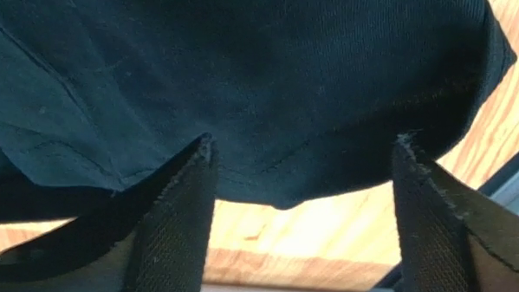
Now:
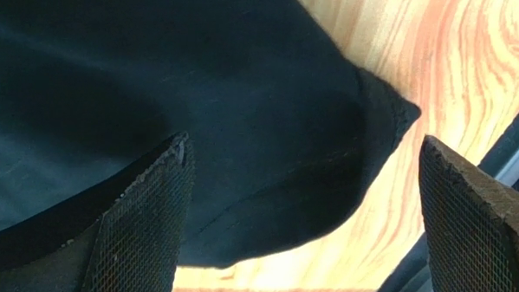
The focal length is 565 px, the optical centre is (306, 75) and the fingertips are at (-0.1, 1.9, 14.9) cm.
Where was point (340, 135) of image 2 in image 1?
[437, 73]
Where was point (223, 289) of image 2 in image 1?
[243, 252]
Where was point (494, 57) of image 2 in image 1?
out of view
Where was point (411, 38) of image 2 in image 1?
out of view
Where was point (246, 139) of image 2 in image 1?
[345, 67]
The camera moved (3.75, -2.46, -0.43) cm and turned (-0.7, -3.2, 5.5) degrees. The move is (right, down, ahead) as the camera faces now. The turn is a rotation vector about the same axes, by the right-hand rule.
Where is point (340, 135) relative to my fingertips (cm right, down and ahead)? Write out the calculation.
Match in image 1: (437, 73)
Lens distortion: small
With the camera's turn undone = (437, 73) rotated by (0.7, 3.2, -5.5) degrees = (470, 52)
Shift in x = 470 − 340 = 130 px
Pixels from centre = 470 − 306 = 164 px
Depth = (focal length × move right − pixels from centre × move ahead) / shift = (565 × 3.75 − 164 × (-0.43)) / 130 = (2118.75 − (-70.52)) / 130 = 2189.27 / 130 = 16.8 cm
Right of the camera = (x − centre x) × depth / focal length = (340 − 306) × 16.8 / 565 = 1.0 cm
Down from the camera = (y − centre y) × depth / focal length = (135 − 75) × 16.8 / 565 = 1.8 cm
Offset = (right, down, depth) − fingertips = (1.0, 1.8, 16.8) − (-0.1, 1.9, 14.9) = (1.1, -0.1, 1.9) cm
If I closed now, would that point be between the fingertips? maybe
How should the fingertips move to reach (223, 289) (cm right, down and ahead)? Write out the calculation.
Match in image 1: (243, 252)
Lens distortion: small
With the camera's turn undone = (243, 252) rotated by (0.7, 3.2, -5.5) degrees = (292, 247)
Shift in x = 292 − 223 = 69 px
Pixels from centre = 292 − 306 = -14 px
Depth = (focal length × move right − pixels from centre × move ahead) / shift = (565 × 3.75 − (-14) × (-0.43)) / 69 = (2118.75 − 6.02) / 69 = 2112.73 / 69 = 30.6 cm
Right of the camera = (x − centre x) × depth / focal length = (223 − 306) × 30.6 / 565 = -4.5 cm
Down from the camera = (y − centre y) × depth / focal length = (289 − 75) × 30.6 / 565 = 11.6 cm
Offset = (right, down, depth) − fingertips = (-4.5, 11.6, 30.6) − (-0.1, 1.9, 14.9) = (-4.4, 9.7, 15.7) cm
If I closed now, would that point be between the fingertips? no
